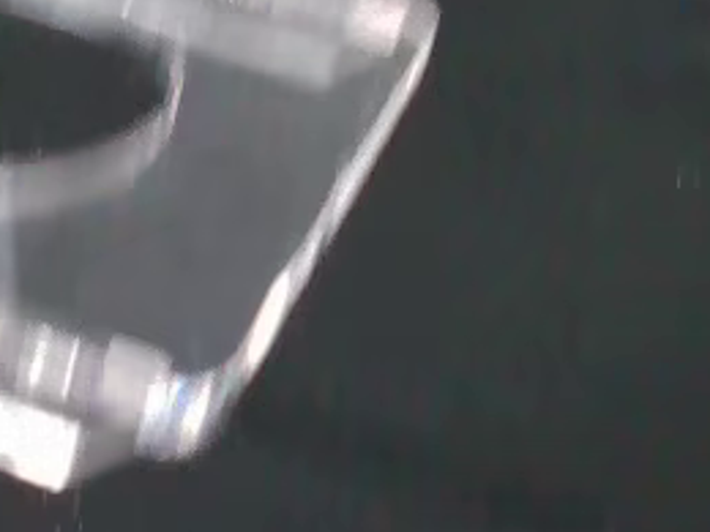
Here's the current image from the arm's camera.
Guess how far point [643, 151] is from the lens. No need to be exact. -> 21 inches
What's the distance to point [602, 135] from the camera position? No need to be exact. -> 21 inches
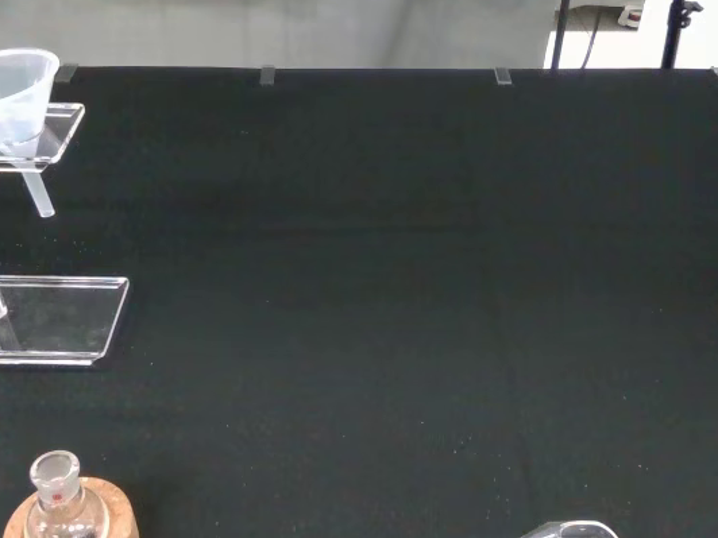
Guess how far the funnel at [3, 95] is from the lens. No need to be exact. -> 23 inches
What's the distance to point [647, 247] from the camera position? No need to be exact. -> 31 inches
